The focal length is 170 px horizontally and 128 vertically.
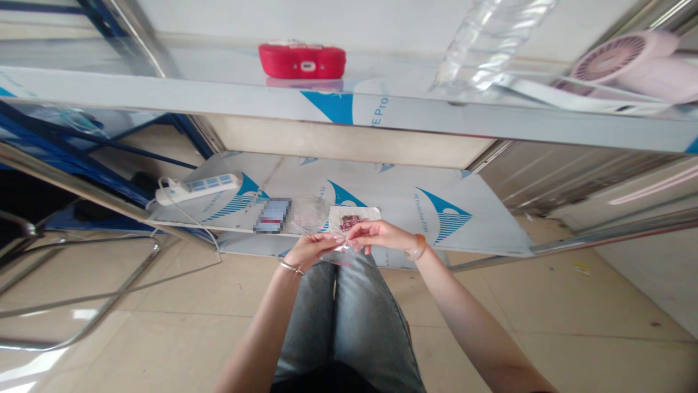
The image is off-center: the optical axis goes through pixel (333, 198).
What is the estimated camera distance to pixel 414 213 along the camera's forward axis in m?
0.590

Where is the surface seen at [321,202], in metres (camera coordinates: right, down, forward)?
(-0.041, 0.020, 0.604)

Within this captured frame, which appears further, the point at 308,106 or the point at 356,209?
the point at 356,209

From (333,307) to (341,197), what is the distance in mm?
409

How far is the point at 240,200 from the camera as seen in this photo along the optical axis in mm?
596

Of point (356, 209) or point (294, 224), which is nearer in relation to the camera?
point (294, 224)

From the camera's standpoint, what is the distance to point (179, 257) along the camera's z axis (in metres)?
0.911

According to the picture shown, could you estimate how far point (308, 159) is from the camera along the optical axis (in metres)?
0.801

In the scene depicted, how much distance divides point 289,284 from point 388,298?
0.259 meters

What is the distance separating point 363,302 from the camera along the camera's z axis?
14.99 inches

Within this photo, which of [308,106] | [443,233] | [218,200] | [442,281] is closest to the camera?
[308,106]

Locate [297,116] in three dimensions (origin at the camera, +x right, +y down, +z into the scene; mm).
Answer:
(-34, -105, 169)

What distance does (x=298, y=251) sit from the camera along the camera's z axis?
311mm

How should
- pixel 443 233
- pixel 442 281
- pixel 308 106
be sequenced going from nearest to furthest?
pixel 308 106 → pixel 442 281 → pixel 443 233

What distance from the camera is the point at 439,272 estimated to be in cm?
27.6

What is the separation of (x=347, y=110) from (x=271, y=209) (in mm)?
487

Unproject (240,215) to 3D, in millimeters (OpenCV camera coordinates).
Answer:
(-293, 76, 548)

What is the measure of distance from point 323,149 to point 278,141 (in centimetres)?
20.1

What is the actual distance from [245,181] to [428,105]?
2.167ft

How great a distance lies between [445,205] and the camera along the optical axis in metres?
0.619

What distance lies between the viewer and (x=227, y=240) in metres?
0.870

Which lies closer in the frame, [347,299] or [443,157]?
[347,299]

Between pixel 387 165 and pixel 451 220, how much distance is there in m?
0.387
